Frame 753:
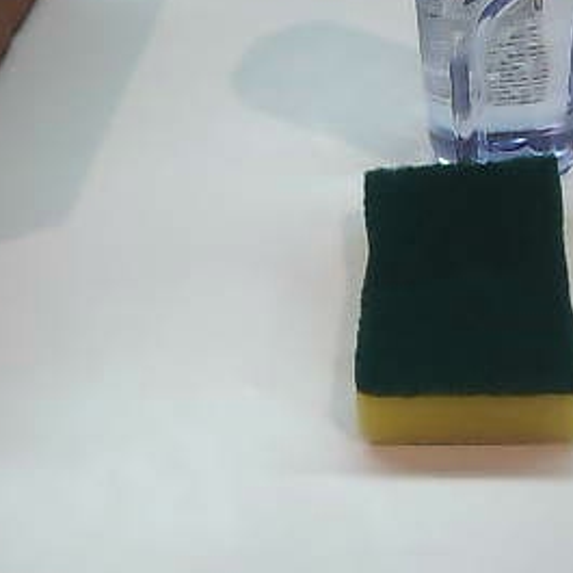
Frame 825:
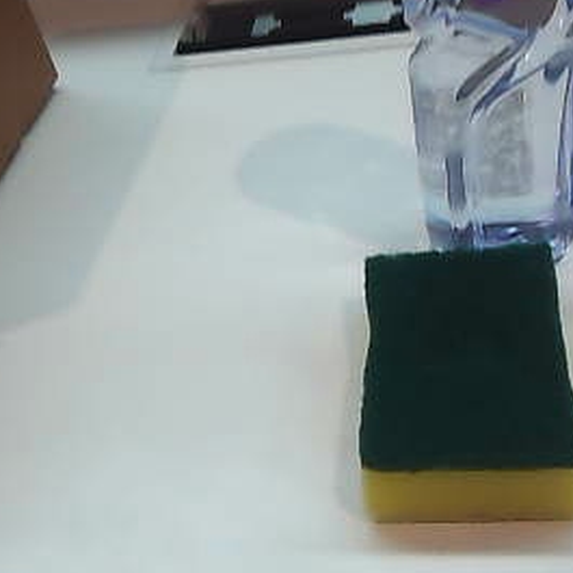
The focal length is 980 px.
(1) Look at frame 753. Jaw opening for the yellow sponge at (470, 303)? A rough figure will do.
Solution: 3 in
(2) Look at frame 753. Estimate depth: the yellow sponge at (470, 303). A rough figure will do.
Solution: 13 in
